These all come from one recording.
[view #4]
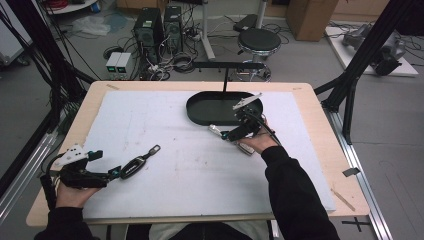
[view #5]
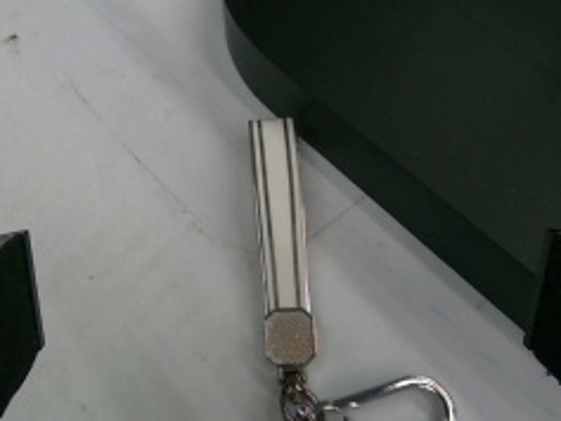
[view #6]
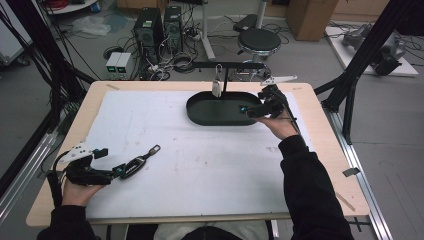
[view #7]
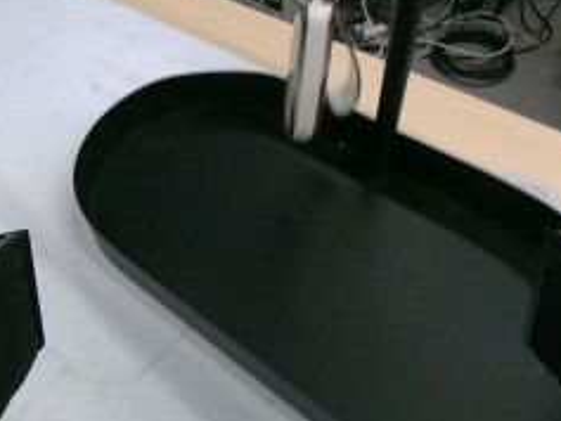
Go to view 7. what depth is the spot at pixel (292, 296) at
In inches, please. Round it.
10 inches
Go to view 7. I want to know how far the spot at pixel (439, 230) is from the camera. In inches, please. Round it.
11 inches
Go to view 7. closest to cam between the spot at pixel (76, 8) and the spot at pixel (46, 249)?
The spot at pixel (46, 249)
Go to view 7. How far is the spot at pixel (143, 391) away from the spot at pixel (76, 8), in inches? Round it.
14 inches
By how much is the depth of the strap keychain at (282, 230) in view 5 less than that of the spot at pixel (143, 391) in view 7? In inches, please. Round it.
2 inches
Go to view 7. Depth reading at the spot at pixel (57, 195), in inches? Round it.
12 inches
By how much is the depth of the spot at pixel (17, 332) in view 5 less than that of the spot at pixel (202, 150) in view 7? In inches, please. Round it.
10 inches
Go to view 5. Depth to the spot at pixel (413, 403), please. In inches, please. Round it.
6 inches
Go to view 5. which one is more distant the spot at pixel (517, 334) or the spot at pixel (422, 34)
The spot at pixel (422, 34)
